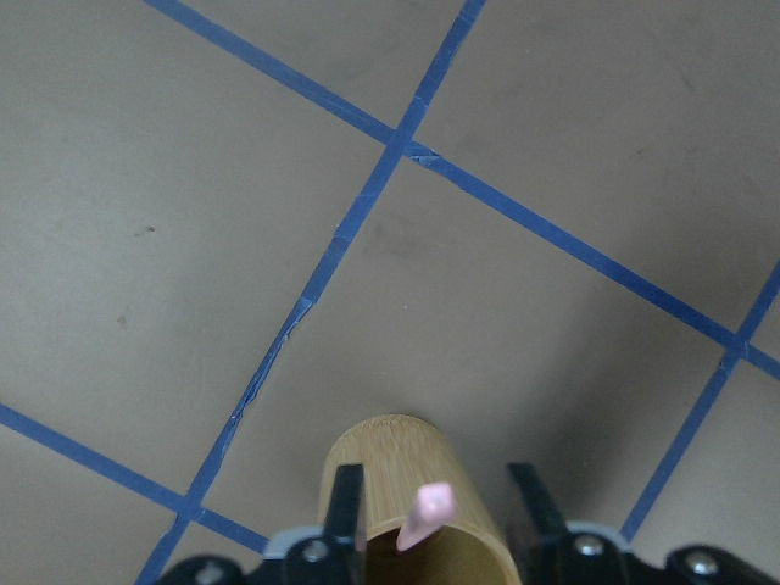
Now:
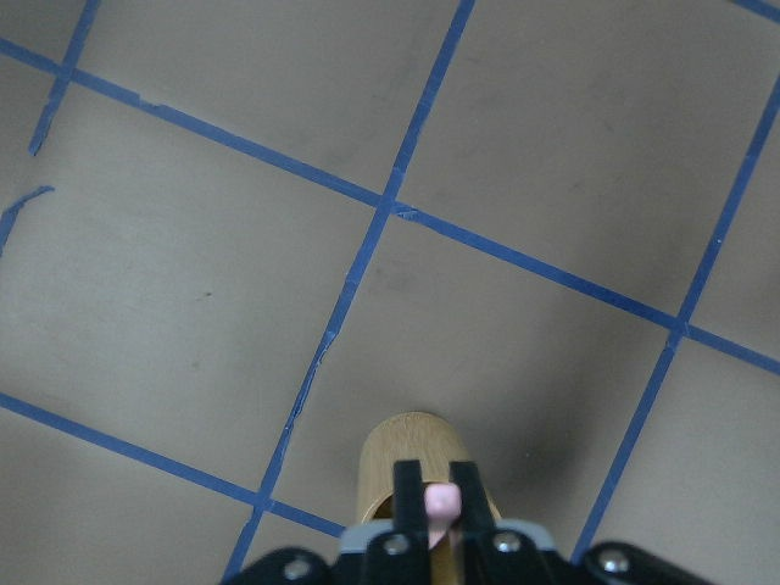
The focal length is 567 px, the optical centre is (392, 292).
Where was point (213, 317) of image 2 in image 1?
[154, 260]
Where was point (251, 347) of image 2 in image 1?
[199, 307]
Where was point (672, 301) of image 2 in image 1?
[733, 314]
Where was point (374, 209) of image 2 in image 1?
[384, 146]
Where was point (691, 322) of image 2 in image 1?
[752, 342]
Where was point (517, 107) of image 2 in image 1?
[580, 43]
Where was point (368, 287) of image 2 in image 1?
[363, 246]
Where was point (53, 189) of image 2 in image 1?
out of view
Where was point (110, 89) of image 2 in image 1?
out of view
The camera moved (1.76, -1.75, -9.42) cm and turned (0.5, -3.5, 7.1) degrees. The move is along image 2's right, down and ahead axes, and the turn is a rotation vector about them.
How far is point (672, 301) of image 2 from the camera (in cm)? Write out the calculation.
Match in image 1: (733, 314)
Lens distortion: small
Without the rotation = (733, 314) rotated by (-0.5, 3.5, -7.1) degrees = (782, 274)
Disparity in x = 782 − 672 = 110 px
Pixels from centre = 782 − 392 = 390 px
Depth = (focal length × move right − pixels from centre × move ahead) ÷ disparity = (567 × 1.76 − 390 × (-9.42)) ÷ 110 = (997.92 − (-3673.8)) ÷ 110 = 4671.72 ÷ 110 = 42.5 cm
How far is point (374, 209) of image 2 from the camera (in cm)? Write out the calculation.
Match in image 1: (384, 146)
Lens distortion: small
Without the rotation = (384, 146) rotated by (-0.5, 3.5, -7.1) degrees = (401, 151)
Disparity in y = 151 − 209 = -58 px
Pixels from centre = 151 − 292 = -141 px
Depth = (focal length × move down − pixels from centre × move ahead) ÷ disparity = (567 × (-1.75) − (-141) × (-9.42)) ÷ (-58) = (-992.25 − 1328.22) ÷ (-58) = -2320.47 ÷ (-58) = 40.0 cm
